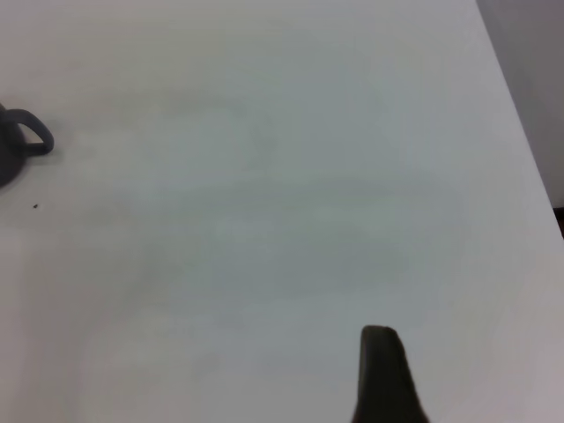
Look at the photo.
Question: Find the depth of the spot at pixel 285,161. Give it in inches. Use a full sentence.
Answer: From the lens, the spot at pixel 285,161 is about 22.5 inches away.

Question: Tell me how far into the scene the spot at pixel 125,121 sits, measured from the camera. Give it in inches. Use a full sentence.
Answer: The spot at pixel 125,121 is at a depth of 23.6 inches.

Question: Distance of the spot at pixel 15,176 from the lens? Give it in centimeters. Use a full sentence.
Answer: The distance from the camera to the spot at pixel 15,176 is 56.5 centimeters.

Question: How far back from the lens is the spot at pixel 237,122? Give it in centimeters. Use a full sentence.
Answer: Measured from the camera, the spot at pixel 237,122 is 59.7 centimeters away.

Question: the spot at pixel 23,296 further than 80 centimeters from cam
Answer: no

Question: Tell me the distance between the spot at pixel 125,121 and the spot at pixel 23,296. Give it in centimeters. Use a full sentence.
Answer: The distance of the spot at pixel 125,121 from the spot at pixel 23,296 is about 21.6 centimeters.

